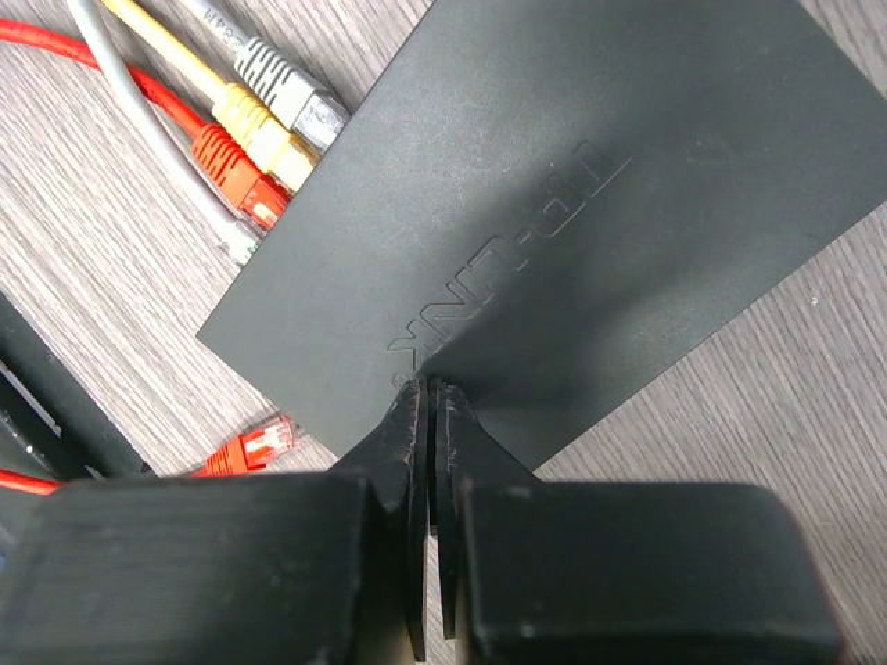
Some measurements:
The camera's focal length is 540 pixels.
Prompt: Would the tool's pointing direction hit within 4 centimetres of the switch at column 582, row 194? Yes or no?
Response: No

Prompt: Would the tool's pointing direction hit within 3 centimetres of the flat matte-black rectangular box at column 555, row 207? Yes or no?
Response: No

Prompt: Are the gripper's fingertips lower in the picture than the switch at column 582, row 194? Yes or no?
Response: Yes

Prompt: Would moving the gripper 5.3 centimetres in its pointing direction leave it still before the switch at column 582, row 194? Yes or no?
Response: No

